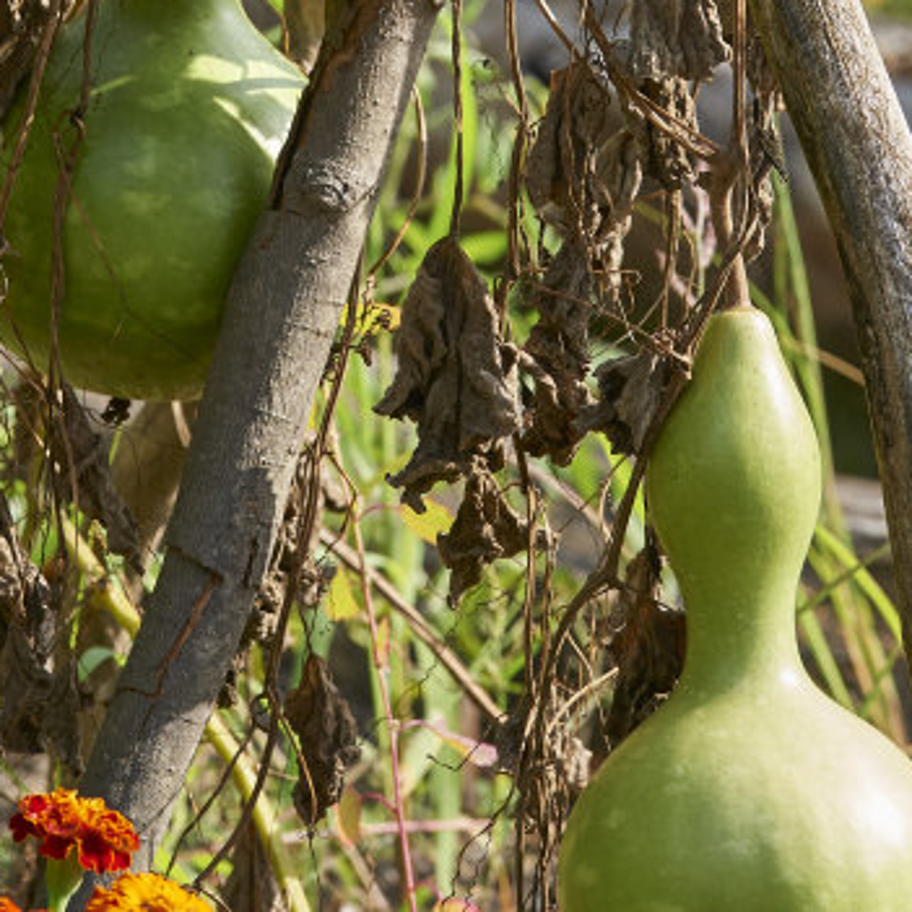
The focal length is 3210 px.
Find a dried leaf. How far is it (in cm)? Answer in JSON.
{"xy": [9, 630], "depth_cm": 148.4}
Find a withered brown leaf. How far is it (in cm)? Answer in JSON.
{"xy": [450, 372], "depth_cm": 139.3}
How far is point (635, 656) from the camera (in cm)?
145.2
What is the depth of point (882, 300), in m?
1.125
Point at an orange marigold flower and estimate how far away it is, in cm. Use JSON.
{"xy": [76, 830], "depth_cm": 135.4}
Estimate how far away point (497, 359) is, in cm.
138.5
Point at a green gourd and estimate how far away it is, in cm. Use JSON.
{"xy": [747, 689], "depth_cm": 137.2}
